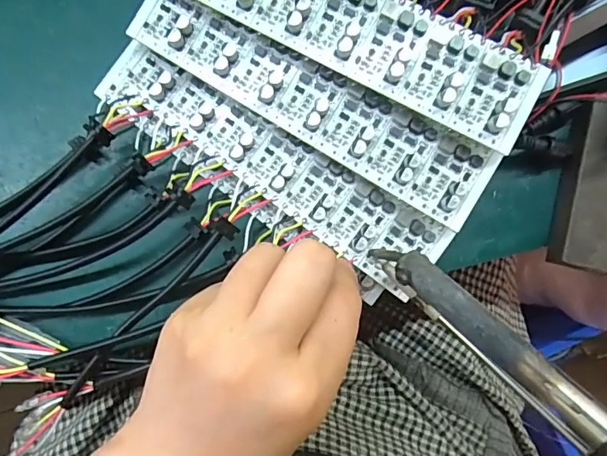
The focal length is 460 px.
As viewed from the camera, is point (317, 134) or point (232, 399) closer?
point (232, 399)

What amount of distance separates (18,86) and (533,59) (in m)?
0.24

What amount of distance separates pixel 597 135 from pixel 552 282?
1.807 feet

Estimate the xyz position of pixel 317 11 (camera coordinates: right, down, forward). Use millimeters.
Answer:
(6, -93, 197)

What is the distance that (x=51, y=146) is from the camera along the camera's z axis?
226mm

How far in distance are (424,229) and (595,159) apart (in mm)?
92

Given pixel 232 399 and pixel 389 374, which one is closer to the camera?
pixel 232 399

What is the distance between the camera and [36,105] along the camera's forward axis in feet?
0.75

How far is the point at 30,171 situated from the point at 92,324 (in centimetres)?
8.3

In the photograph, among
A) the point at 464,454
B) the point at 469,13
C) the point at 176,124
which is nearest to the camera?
the point at 469,13

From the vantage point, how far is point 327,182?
219mm

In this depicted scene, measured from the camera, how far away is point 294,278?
0.496 ft

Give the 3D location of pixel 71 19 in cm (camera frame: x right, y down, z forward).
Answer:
(-11.9, -10.6, 23.1)

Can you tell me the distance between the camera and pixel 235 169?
0.713ft

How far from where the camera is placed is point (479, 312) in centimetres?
16.4

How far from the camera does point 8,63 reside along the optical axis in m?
0.23

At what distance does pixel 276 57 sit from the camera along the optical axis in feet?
0.68

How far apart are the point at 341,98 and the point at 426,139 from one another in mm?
43

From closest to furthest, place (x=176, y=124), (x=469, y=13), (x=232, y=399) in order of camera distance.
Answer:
(x=232, y=399) → (x=469, y=13) → (x=176, y=124)

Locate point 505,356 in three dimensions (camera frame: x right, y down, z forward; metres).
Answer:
(0.069, 0.044, 0.157)

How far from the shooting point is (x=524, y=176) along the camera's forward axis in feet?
0.79

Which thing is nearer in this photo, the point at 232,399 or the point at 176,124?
the point at 232,399

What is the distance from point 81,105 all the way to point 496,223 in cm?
21.9
